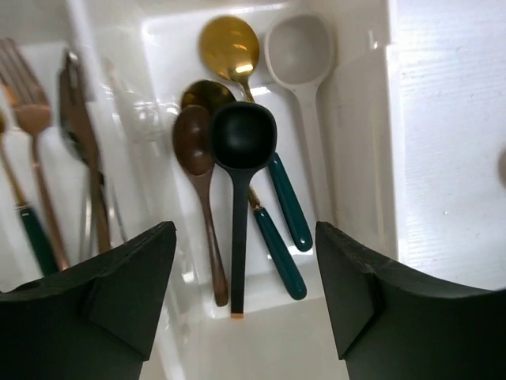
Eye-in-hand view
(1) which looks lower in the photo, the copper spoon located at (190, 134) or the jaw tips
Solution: the jaw tips
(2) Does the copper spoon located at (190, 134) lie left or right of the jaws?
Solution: left
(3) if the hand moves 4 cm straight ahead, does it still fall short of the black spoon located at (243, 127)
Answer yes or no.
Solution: yes
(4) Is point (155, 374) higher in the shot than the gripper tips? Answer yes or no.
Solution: no
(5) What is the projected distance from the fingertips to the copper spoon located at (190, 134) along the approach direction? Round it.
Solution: 3 in
